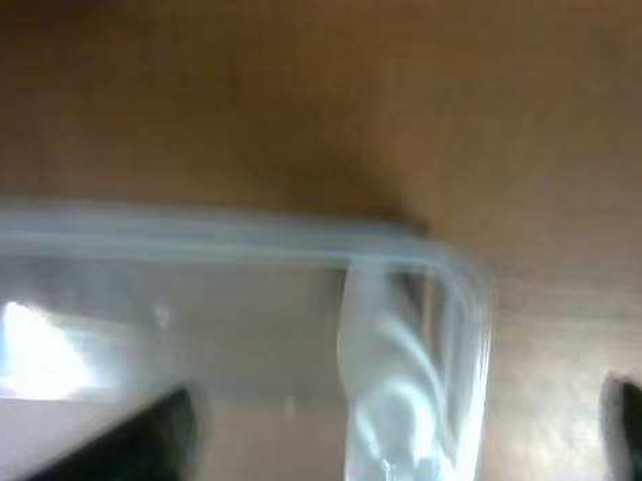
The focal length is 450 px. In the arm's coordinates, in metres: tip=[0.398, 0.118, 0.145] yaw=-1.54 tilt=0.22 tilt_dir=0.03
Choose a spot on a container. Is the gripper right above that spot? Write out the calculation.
Container: at (120, 300)
Going straight down, the gripper lands at: (387, 254)
Offset right in the image ≈ -0.150 m
Offset up in the image ≈ -0.027 m
Image right, in the arm's axes = (cos(yaw), sin(yaw)) = (cos(-1.54), sin(-1.54)) = (0.031, -1.000)
Image up, in the arm's axes = (-sin(yaw), cos(yaw)) = (1.000, 0.031)
Move = offset right × image right + offset up × image up = -0.150 × (0.031, -1.000) + (-0.027) × (1.000, 0.031) = (-0.032, 0.149) m
Goal = tip + move = (0.398, 0.118) + (-0.032, 0.149) = (0.366, 0.267) m
Distance to move = √((-0.032)² + 0.149²) = 0.152 m
Lined up (within 0.02 m)? 0.152 ≥ 0.02, so no
